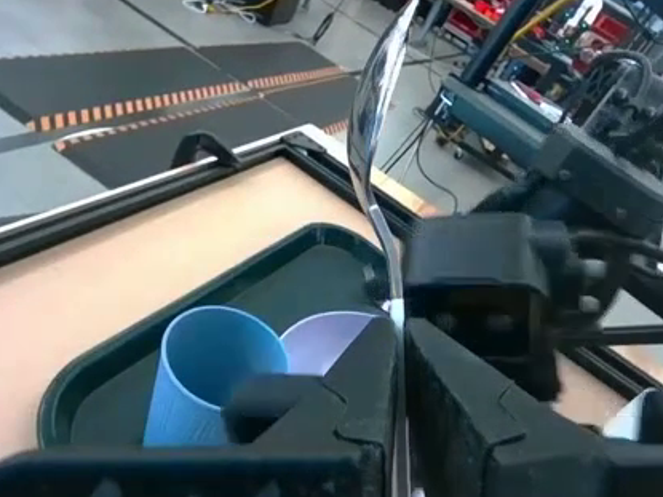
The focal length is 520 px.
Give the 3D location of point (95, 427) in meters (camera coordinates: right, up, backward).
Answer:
(-0.174, -0.132, -0.386)

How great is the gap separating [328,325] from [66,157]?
202.4 cm

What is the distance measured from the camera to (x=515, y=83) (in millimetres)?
1379

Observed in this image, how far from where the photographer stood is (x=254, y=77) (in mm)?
3776

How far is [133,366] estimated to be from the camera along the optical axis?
44.1 cm

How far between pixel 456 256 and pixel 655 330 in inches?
25.81

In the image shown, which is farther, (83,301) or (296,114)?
(296,114)

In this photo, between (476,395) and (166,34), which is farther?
(166,34)

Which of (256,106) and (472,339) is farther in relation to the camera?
(256,106)

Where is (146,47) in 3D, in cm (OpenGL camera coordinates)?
(-119.8, 130.5, -339.5)

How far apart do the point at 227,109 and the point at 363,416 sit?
328.8cm

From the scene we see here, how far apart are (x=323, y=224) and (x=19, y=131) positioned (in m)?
2.000

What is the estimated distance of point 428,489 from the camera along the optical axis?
0.084m

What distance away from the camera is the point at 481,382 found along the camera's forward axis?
0.073 metres

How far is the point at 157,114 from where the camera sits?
2.761m

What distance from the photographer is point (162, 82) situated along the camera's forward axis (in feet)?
10.075

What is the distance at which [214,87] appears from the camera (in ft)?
11.001
